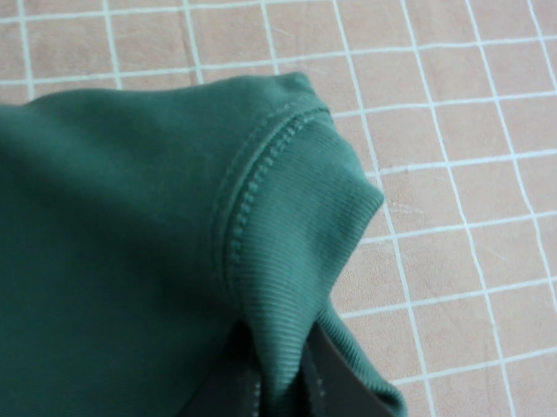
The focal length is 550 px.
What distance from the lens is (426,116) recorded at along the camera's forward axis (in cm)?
36.5

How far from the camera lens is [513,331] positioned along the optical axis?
1.121ft

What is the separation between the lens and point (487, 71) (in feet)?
1.26

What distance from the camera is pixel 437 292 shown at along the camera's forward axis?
0.34 metres

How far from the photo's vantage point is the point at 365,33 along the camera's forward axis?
37.0 cm

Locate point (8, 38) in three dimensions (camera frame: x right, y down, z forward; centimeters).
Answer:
(-15.6, -9.8, 31.8)

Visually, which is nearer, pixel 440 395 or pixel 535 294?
pixel 440 395

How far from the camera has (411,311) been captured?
331 mm

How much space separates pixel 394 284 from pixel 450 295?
0.116ft

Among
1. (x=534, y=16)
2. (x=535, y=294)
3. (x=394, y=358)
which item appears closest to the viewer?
(x=394, y=358)

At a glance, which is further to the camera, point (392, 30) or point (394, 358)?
point (392, 30)

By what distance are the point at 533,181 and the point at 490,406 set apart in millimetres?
146

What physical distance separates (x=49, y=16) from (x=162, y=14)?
6.6 cm

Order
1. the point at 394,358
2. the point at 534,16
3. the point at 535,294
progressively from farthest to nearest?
the point at 534,16, the point at 535,294, the point at 394,358

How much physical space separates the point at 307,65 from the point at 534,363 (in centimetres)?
22.9

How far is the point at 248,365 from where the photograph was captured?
3.66 inches

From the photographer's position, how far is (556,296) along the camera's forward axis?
35.3cm

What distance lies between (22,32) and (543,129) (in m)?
0.34

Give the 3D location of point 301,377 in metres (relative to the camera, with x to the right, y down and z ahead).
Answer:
(0.004, 0.028, 0.091)

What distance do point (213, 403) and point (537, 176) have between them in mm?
345

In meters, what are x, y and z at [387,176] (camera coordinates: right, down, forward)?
(0.068, -0.020, 0.349)

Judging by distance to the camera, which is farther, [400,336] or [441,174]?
[441,174]

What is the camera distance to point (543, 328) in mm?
346
